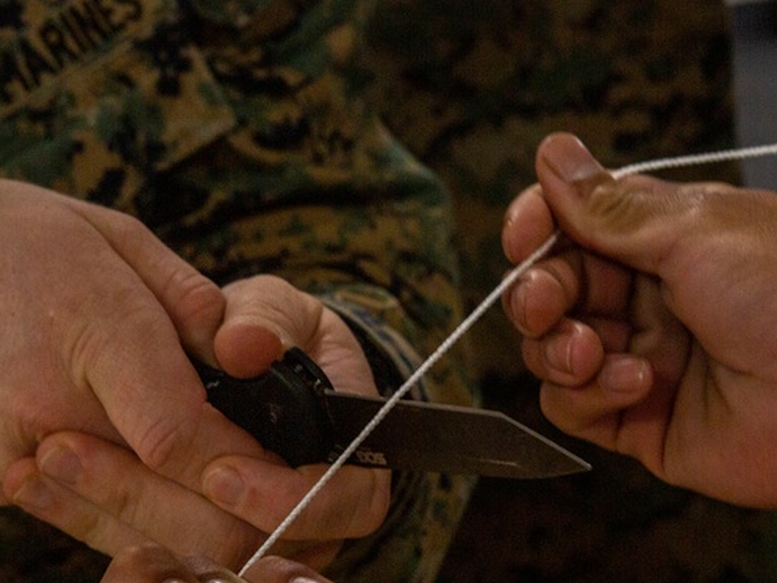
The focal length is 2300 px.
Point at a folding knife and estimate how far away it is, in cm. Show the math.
Pixel: (394, 443)
Opposite edges: (207, 393), (588, 468)
Span in pixels = √((588 − 207)² + (468 − 393)²) = 388 px
Actual span ≈ 13.0 cm
Depth = focal length × actual span / span in pixels = 2300 × 13.0 / 388 = 77.1 cm
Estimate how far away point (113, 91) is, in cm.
85.5
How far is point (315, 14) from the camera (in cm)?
88.0
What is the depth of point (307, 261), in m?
0.882
